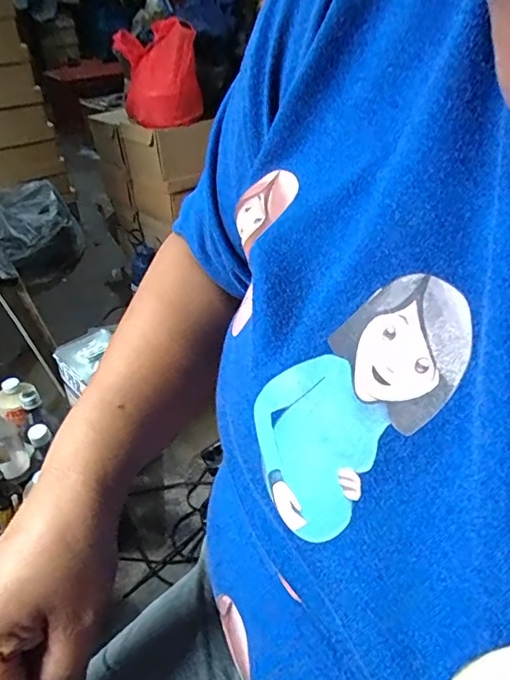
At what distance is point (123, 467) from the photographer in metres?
0.281

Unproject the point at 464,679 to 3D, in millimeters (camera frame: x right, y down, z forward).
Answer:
(51, 83, 123)

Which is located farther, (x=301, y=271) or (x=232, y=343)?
(x=232, y=343)

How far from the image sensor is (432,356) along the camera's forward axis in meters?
0.150

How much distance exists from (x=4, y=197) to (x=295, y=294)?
5.526 ft

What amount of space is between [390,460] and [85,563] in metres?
0.180

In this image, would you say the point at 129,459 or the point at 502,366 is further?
the point at 129,459

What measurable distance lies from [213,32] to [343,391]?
3.610 ft

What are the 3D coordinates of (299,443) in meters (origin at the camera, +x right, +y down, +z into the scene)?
(0.015, 0.034, 0.166)

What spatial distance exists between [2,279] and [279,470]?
0.965 meters

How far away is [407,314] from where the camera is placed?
15.7 cm

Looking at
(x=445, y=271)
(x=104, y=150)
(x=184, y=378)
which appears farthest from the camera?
(x=104, y=150)

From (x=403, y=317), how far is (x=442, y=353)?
0.017 meters

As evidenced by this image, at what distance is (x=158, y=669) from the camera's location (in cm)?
29.2

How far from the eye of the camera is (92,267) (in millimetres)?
1642

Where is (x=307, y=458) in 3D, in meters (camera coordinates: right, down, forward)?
(0.017, 0.039, 0.163)

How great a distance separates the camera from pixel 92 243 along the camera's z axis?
5.518 ft

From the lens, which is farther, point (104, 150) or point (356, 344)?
point (104, 150)

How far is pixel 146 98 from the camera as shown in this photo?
1.029 meters

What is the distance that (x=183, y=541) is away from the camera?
83.5 cm

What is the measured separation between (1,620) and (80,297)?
4.574ft

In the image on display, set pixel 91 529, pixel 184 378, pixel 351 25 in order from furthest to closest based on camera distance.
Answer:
pixel 184 378 > pixel 91 529 > pixel 351 25

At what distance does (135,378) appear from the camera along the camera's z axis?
0.301m
